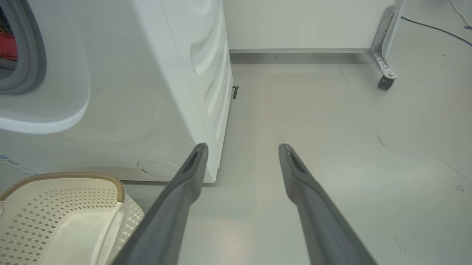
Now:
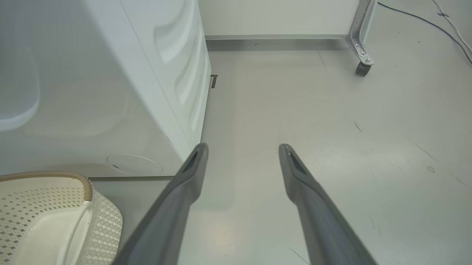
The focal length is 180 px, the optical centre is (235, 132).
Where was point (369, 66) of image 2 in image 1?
[392, 80]
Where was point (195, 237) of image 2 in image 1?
[215, 245]
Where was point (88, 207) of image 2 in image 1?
[120, 208]
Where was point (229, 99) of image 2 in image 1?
[250, 110]
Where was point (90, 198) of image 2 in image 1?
[123, 200]
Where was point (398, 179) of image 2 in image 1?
[426, 198]
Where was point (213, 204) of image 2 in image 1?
[234, 213]
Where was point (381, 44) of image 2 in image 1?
[404, 58]
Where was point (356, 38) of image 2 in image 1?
[378, 52]
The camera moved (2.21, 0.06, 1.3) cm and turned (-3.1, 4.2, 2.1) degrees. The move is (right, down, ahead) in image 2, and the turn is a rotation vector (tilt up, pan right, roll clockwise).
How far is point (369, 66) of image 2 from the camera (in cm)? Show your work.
Same point in image 1: (392, 80)
Lens distortion: small
Without the rotation = (392, 80) rotated by (3.1, -4.2, -2.1) degrees = (371, 67)
Disparity in x = 371 − 369 = 2 px, too small to triangulate
Estimated depth ≈ 61.4 cm
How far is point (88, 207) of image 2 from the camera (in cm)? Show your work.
Same point in image 1: (120, 208)
Lens distortion: too large to triangulate
Estimated depth ≈ 27.5 cm
